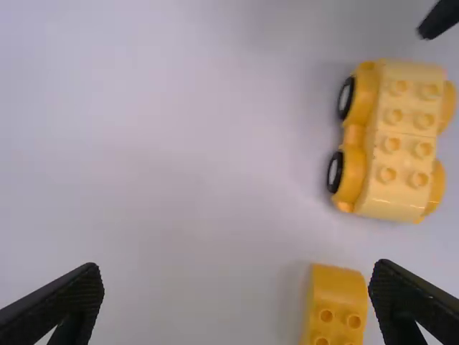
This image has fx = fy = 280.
Q: The studded brick: how do the jaws need to move on all three axes to get there?
[A] right: 5.9 centimeters / up: 6.8 centimeters / forward: 4.3 centimeters
[B] right: 5.9 centimeters / down: 6.8 centimeters / forward: 4.3 centimeters
[C] left: 5.9 centimeters / up: 6.8 centimeters / forward: 4.3 centimeters
[D] left: 5.9 centimeters / down: 6.8 centimeters / forward: 4.3 centimeters
A: B
Q: What's the lateral misalignment of the car relative to the jaws?
[A] right: 8.7 centimeters
[B] left: 8.7 centimeters
A: A
Q: how far forward must the claw go to be level with the car
[A] 13.7 centimeters
[B] 7.2 centimeters
A: B
